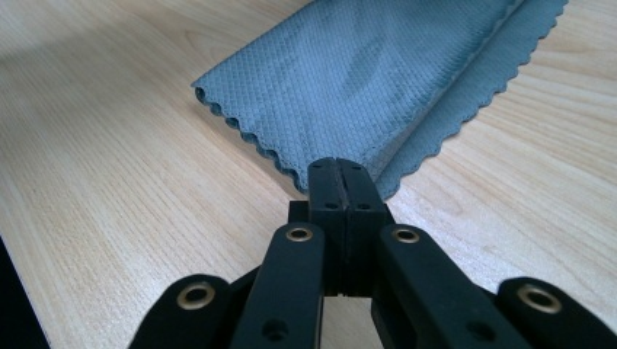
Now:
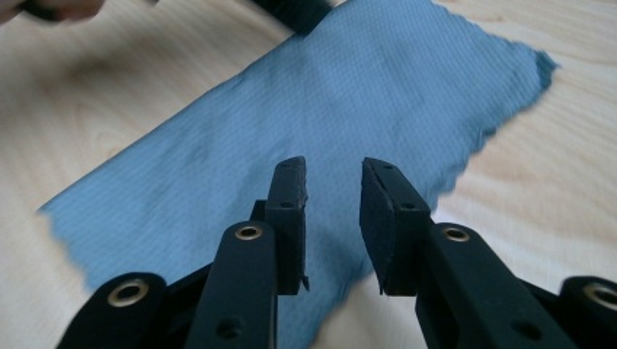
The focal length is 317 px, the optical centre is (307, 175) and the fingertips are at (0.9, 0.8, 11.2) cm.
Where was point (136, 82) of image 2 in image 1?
[230, 13]
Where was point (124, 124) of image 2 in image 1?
[230, 40]
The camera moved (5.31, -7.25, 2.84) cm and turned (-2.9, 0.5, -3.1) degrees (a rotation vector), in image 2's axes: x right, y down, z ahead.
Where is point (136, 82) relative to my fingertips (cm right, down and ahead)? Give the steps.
In image 1: (230, 13)
Lens distortion: small
Without the rotation = (230, 13) rotated by (2.9, -0.5, 3.1) degrees = (234, -12)
Disparity in x = 234 - 136 = 98 px
Pixels from centre = 234 - 307 = -73 px
Depth = (focal length × move right - pixels from centre × move ahead) / disparity = (317 × 5.31 - (-73) × 2.84) / 98 = (1683.27 - (-207.32)) / 98 = 1890.59 / 98 = 19.3 cm
Right of the camera = (x - centre x) × depth / focal length = (136 - 307) × 19.3 / 317 = -10.4 cm
Down from the camera = (y - centre y) × depth / focal length = (82 - 175) × 19.3 / 317 = -5.7 cm
Offset = (right, down, depth) - fingertips = (-10.4, -5.7, 19.3) - (0.9, 0.8, 11.2) = (-11.3, -6.5, 8.1) cm
Between the fingers? no
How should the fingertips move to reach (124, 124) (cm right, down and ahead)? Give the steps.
In image 1: (230, 40)
Lens distortion: small
Without the rotation = (230, 40) rotated by (2.9, -0.5, 3.1) degrees = (233, 16)
Disparity in x = 233 - 124 = 109 px
Pixels from centre = 233 - 307 = -74 px
Depth = (focal length × move right - pixels from centre × move ahead) / disparity = (317 × 5.31 - (-74) × 2.84) / 109 = (1683.27 - (-210.16)) / 109 = 1893.43 / 109 = 17.4 cm
Right of the camera = (x - centre x) × depth / focal length = (124 - 307) × 17.4 / 317 = -10.0 cm
Down from the camera = (y - centre y) × depth / focal length = (124 - 175) × 17.4 / 317 = -2.8 cm
Offset = (right, down, depth) - fingertips = (-10.0, -2.8, 17.4) - (0.9, 0.8, 11.2) = (-10.9, -3.6, 6.2) cm
Between the fingers? no
